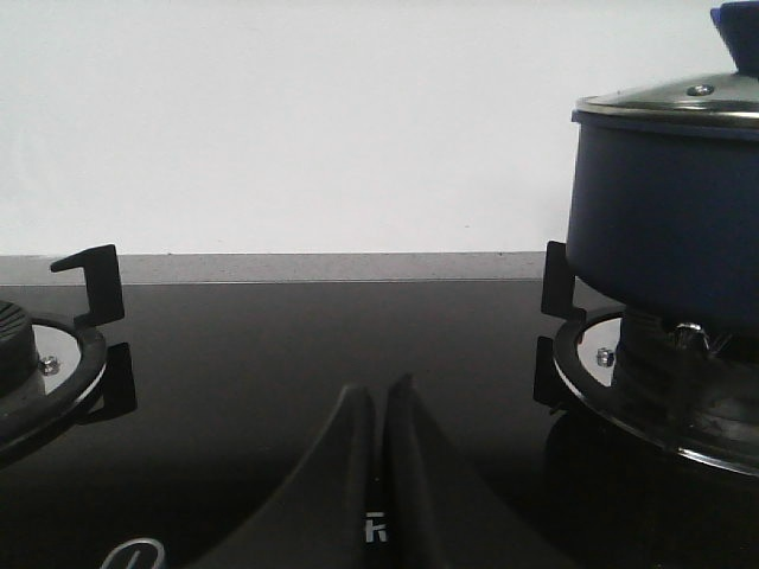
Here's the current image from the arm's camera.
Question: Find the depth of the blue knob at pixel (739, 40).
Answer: 10.8 in

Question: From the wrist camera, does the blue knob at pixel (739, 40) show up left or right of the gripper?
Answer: Right

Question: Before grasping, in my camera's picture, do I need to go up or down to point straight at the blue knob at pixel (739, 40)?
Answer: Up

